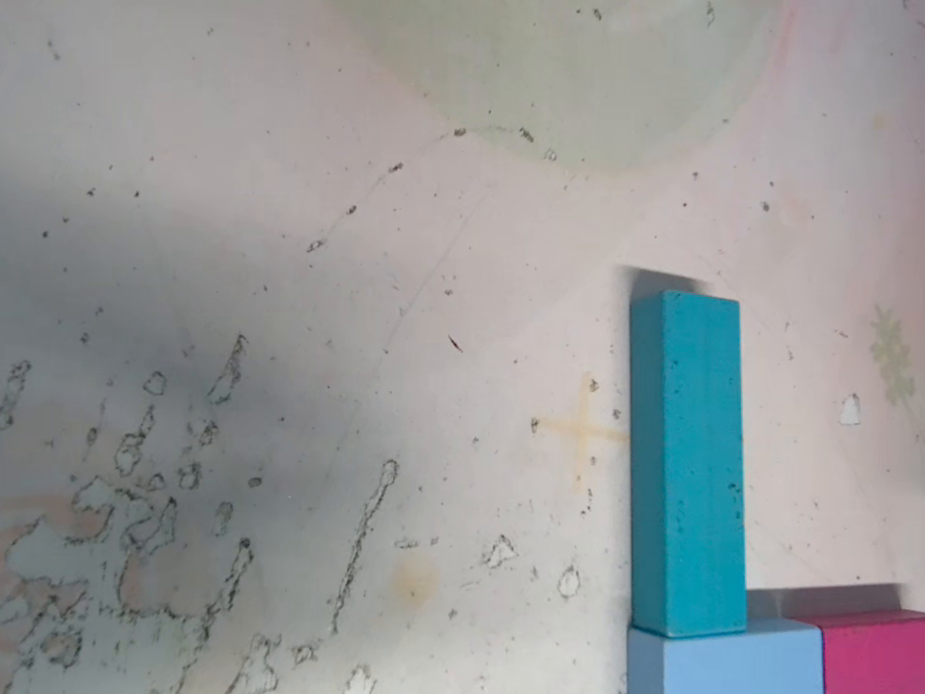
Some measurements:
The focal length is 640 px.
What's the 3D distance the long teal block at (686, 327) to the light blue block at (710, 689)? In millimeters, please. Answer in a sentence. The 3D distance between the long teal block at (686, 327) and the light blue block at (710, 689) comes to 91mm.
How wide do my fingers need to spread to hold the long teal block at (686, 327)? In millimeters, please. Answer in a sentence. Edge to edge, the long teal block at (686, 327) spans 31mm.
